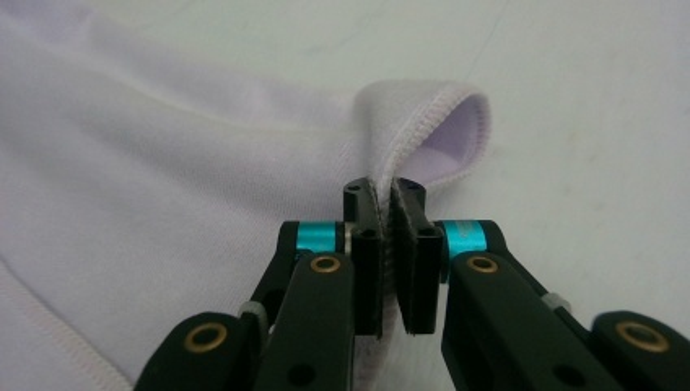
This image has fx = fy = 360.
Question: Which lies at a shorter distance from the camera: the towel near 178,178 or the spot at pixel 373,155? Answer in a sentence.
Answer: The spot at pixel 373,155 is closer to the camera.

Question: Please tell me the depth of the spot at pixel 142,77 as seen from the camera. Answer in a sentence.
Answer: The depth is 20.5 centimetres.

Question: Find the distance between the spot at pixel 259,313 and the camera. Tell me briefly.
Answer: Around 6.2 centimetres.

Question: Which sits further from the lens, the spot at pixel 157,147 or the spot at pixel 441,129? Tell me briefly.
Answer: Farther: the spot at pixel 157,147

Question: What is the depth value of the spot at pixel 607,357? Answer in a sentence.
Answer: It's about 5.3 centimetres away.

